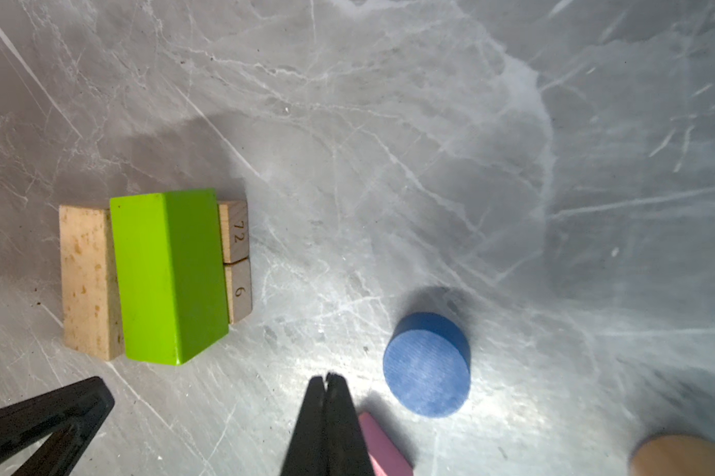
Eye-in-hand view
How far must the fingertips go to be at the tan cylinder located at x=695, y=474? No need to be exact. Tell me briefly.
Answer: Distance is 4 inches.
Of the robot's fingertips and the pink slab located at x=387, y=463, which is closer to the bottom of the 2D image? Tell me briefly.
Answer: The pink slab located at x=387, y=463 is closer to the bottom edge than the robot's fingertips.
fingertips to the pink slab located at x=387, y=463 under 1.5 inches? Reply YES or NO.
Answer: NO
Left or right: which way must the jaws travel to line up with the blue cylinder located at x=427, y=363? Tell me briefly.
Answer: For the blue cylinder located at x=427, y=363, it's right.
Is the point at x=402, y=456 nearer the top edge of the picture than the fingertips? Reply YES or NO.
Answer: NO.
